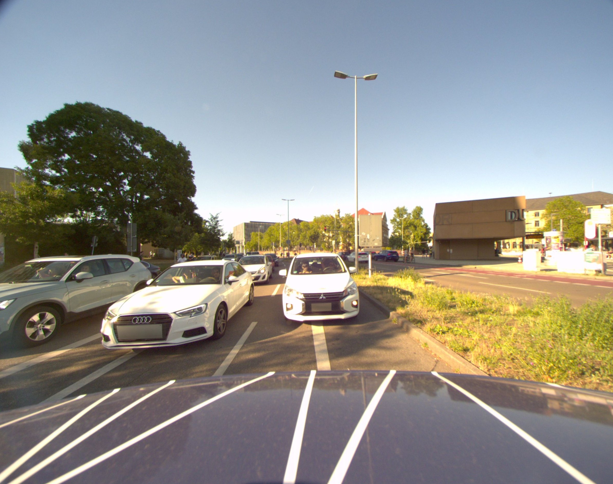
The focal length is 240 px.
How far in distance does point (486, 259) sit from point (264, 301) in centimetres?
3393

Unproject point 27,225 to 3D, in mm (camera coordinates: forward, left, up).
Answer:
(9715, 11012, 611)

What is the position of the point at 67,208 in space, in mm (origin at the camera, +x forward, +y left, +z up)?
(11098, 10764, 1494)

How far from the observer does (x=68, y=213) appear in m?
11.0

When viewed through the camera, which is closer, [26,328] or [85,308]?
[26,328]

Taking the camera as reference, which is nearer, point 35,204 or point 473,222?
point 35,204

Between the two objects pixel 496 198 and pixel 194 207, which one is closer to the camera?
pixel 496 198

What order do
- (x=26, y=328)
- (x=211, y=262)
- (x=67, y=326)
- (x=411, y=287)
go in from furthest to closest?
1. (x=211, y=262)
2. (x=411, y=287)
3. (x=67, y=326)
4. (x=26, y=328)

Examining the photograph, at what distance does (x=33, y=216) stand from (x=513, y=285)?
20403 millimetres

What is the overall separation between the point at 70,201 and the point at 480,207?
36.2m

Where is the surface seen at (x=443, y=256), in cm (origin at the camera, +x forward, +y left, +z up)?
(3294, -1968, -209)

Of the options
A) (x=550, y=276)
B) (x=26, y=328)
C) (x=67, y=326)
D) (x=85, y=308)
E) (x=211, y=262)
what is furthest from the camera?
(x=211, y=262)

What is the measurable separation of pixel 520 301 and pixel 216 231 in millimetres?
33223

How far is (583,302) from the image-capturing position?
687cm

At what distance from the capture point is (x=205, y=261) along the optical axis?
2264cm

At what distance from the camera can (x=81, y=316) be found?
16.9 feet

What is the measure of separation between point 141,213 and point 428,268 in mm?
29823

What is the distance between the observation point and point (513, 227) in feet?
87.1

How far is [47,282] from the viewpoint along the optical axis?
572cm

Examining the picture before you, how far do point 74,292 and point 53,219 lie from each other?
28.4 ft

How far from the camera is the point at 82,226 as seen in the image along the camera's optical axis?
36309mm

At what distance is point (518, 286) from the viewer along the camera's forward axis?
32.3 ft

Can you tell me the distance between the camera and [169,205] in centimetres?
2912
